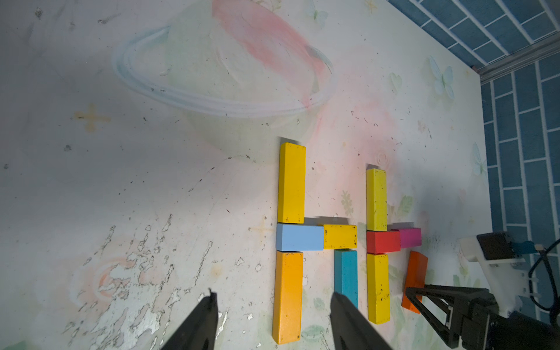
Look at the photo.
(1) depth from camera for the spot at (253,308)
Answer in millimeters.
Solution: 215 mm
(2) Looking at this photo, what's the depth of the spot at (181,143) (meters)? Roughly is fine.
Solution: 0.20 m
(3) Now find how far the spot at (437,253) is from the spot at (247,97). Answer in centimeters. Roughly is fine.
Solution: 44 cm
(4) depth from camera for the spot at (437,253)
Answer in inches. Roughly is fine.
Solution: 15 in
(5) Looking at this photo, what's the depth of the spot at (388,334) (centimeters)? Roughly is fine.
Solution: 31 cm
